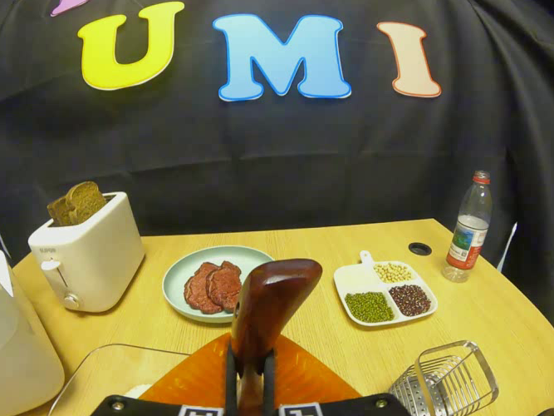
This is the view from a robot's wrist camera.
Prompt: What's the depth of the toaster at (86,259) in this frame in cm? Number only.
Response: 31.9

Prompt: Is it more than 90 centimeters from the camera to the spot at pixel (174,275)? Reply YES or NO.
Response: NO

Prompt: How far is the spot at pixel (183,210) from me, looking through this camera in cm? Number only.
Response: 71.1

